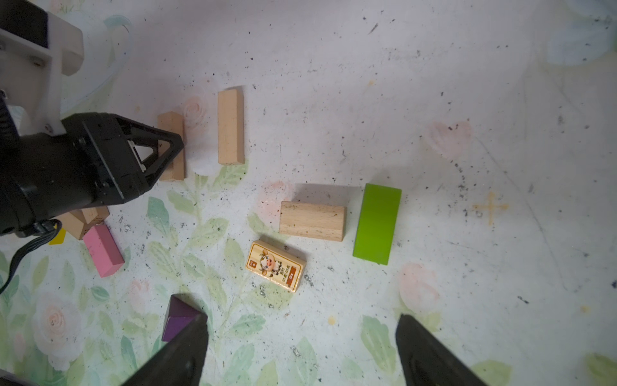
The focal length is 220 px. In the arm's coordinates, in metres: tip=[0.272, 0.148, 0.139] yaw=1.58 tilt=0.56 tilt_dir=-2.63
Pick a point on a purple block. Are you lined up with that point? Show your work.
Purple block: pixel (181, 314)
Going straight down, the gripper lands at: (337, 259)
Gap right in the picture: about -0.176 m
Gap up in the picture: about -0.064 m
Picture right, in the arm's axes = (cos(yaw), sin(yaw)) = (cos(1.58), sin(1.58)) = (-0.009, 1.000)
Picture up, in the arm's axes = (-sin(yaw), cos(yaw)) = (-1.000, -0.009)
Move = gap right * picture right + gap up * picture up = -0.176 * (-0.009, 1.000) + (-0.064) * (-1.000, -0.009) = (0.066, -0.175) m
Goal = tip + move = (0.272, 0.148) + (0.066, -0.175) = (0.338, -0.027) m
Length of the move = sqrt(0.066^2 + (-0.175)^2) = 0.187 m
Lined up (within 0.02 m)? 0.187 >= 0.02, so no
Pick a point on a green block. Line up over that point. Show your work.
Green block: pixel (382, 197)
Going straight down, the gripper lands at: (337, 259)
Gap right in the picture: about 0.042 m
Gap up in the picture: about 0.057 m
Picture right, in the arm's axes = (cos(yaw), sin(yaw)) = (cos(1.58), sin(1.58)) = (-0.009, 1.000)
Picture up, in the arm's axes = (-sin(yaw), cos(yaw)) = (-1.000, -0.009)
Move = gap right * picture right + gap up * picture up = 0.042 * (-0.009, 1.000) + 0.057 * (-1.000, -0.009) = (-0.057, 0.041) m
Goal = tip + move = (0.272, 0.148) + (-0.057, 0.041) = (0.215, 0.189) m
Length of the move = sqrt((-0.057)^2 + 0.041^2) = 0.070 m
Lined up before moving (within 0.02 m)? 0.070 >= 0.02, so no
